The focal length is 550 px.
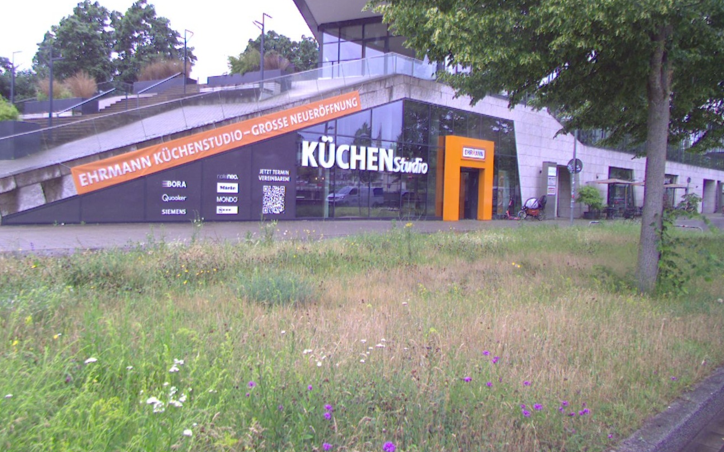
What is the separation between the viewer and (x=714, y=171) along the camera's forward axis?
6625cm

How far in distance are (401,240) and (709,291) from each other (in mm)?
5812

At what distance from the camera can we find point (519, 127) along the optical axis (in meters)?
32.8

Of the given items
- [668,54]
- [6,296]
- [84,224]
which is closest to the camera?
[6,296]

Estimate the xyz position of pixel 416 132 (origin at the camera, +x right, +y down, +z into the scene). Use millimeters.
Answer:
(4639, -7832, 48965)

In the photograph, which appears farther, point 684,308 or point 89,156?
point 89,156

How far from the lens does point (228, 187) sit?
18.9m

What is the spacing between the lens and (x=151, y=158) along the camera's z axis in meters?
16.8

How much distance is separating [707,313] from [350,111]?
56.8 feet

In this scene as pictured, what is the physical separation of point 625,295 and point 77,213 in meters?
14.2

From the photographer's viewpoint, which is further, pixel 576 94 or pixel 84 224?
pixel 84 224

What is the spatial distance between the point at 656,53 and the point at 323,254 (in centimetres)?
533

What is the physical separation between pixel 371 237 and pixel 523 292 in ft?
22.3

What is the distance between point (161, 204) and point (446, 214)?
14760mm

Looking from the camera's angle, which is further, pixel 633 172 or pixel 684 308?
pixel 633 172

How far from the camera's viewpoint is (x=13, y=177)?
46.2 ft

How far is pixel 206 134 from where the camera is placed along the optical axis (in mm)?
18112

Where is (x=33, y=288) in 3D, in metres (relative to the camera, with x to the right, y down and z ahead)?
(-3.06, 0.57, 4.86)

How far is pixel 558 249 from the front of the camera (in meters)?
12.5

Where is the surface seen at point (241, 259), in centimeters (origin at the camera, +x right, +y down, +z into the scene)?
(-188, 50, 842)

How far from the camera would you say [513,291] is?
7124 mm

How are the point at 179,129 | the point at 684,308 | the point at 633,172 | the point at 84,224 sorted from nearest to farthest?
the point at 684,308 < the point at 84,224 < the point at 179,129 < the point at 633,172

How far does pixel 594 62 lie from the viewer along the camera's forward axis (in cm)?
979
